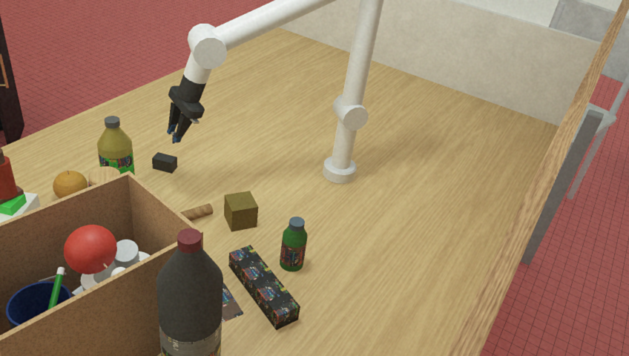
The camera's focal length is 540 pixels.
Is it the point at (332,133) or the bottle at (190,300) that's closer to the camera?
Between the point at (332,133) and the bottle at (190,300), the one more in the foreground is the bottle at (190,300).
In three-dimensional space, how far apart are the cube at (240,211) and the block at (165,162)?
In the real scene, the cube at (240,211) and the block at (165,162) are separated by 0.27 m, point to point.
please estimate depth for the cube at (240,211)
The distance from the camera to the cube at (240,211) is 1.13 m.
